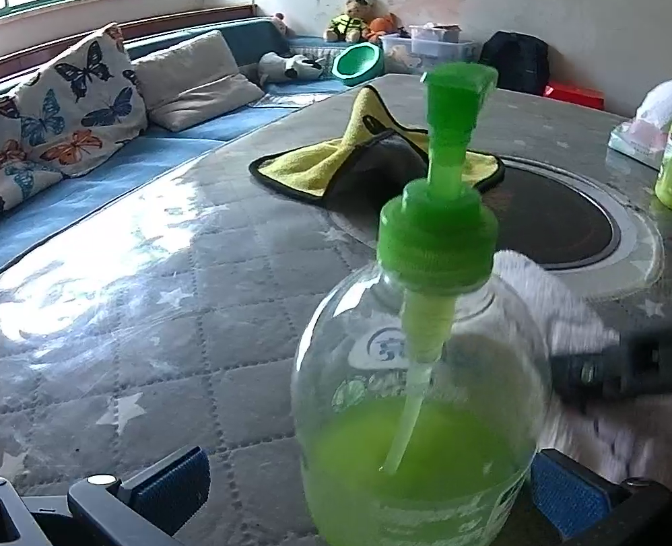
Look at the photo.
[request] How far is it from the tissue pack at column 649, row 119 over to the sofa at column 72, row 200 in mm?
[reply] approx 1439 millimetres
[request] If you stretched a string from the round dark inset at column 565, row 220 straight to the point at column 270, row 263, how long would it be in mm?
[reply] Looks like 281 millimetres.
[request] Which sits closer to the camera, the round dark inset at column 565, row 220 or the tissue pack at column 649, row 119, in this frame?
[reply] The round dark inset sits closer.
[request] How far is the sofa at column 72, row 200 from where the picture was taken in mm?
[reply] The depth is 1341 millimetres.
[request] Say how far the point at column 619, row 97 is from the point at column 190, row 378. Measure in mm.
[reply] Estimated: 2561 millimetres.
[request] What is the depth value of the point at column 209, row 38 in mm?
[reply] Looks like 2146 millimetres.
